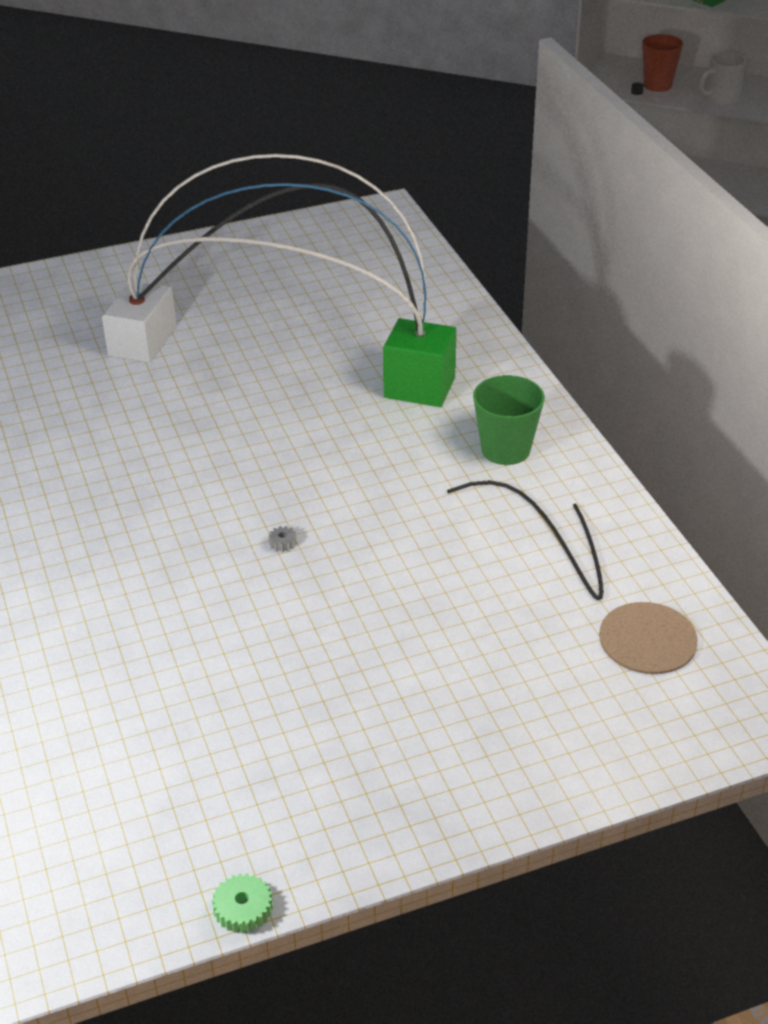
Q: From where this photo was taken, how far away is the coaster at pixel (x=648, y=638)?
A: 1.55 m.
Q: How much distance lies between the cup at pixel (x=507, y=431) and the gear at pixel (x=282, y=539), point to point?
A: 0.30 m.
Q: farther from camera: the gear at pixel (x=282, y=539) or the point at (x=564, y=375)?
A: The point at (x=564, y=375).
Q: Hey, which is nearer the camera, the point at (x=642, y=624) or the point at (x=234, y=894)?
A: The point at (x=234, y=894).
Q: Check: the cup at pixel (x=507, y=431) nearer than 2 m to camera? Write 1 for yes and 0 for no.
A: 1
